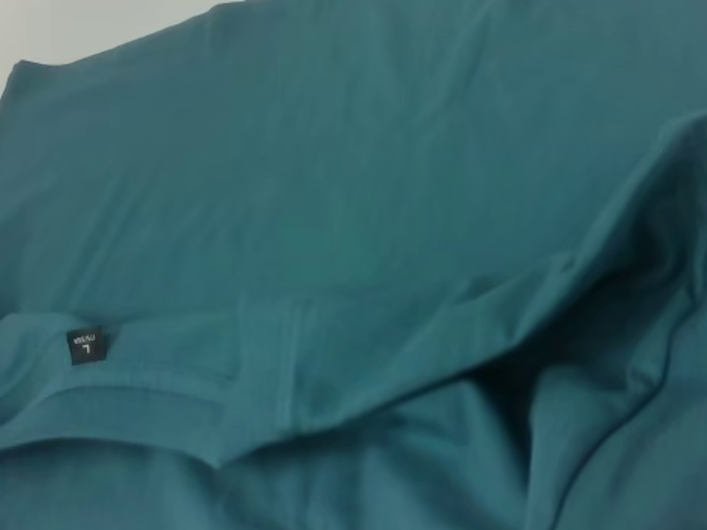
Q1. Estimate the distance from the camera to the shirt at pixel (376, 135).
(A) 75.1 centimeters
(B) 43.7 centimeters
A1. (B) 43.7 centimeters

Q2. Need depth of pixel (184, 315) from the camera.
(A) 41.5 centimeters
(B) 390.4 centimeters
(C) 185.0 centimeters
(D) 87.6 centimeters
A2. (A) 41.5 centimeters

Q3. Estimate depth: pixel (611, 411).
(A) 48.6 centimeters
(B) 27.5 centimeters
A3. (B) 27.5 centimeters

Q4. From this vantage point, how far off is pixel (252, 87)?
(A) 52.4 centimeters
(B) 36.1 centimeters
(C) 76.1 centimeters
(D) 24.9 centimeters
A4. (A) 52.4 centimeters

